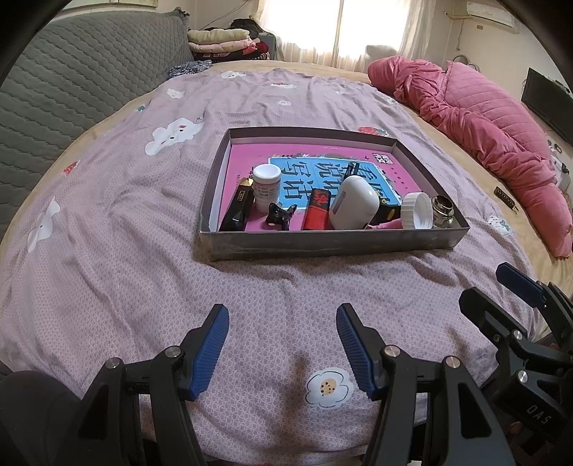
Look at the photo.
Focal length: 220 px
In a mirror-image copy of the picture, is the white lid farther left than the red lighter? yes
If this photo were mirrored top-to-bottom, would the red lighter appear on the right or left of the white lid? left
